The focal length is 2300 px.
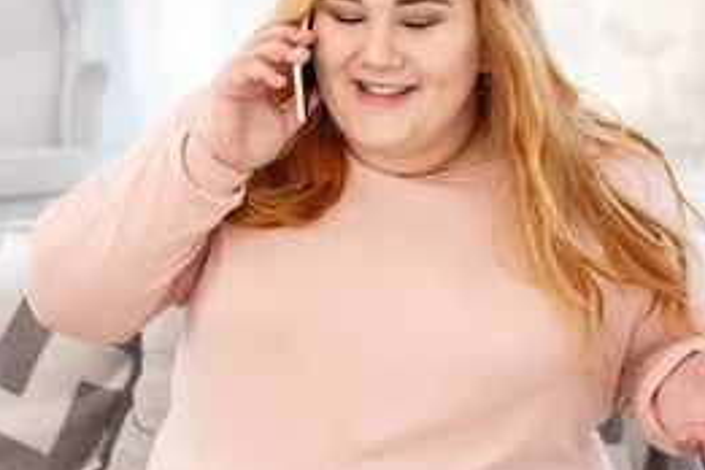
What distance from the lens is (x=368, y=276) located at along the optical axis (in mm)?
2012

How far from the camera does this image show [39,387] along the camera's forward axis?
106 inches

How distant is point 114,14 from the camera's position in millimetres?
6481

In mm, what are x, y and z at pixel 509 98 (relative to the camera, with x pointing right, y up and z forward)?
(135, 117, 2011)

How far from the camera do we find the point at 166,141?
6.61 feet

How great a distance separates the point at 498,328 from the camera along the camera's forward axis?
1969 mm

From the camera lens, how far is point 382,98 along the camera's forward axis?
6.56 ft

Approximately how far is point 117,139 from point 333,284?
4.35 meters

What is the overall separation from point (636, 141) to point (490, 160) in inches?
6.0

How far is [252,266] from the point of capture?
6.65 feet

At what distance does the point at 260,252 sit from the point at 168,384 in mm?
611

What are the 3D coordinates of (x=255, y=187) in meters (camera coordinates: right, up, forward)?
(-0.09, 0.04, 2.06)

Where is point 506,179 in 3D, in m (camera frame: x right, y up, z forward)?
(0.14, 0.05, 2.05)

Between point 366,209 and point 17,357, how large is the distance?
2.56 ft

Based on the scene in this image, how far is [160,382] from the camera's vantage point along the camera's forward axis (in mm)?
2619

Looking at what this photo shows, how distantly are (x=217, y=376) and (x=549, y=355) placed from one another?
11.5 inches

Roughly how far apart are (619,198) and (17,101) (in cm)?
414

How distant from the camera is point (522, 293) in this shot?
198cm
